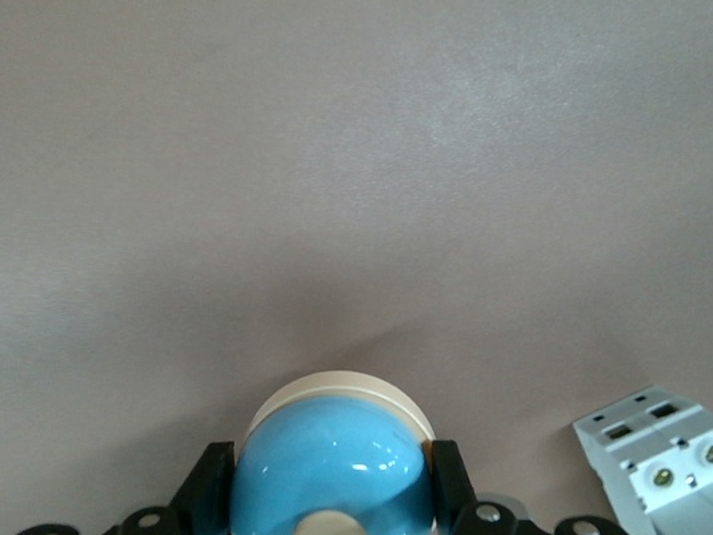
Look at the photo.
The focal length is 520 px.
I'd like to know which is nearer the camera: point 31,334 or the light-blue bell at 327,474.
the light-blue bell at 327,474
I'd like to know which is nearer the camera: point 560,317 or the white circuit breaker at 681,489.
the white circuit breaker at 681,489
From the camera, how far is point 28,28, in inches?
7.2 inches
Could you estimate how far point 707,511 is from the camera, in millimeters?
150 millimeters
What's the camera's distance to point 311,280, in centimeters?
19.3 centimeters
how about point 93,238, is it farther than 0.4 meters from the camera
no
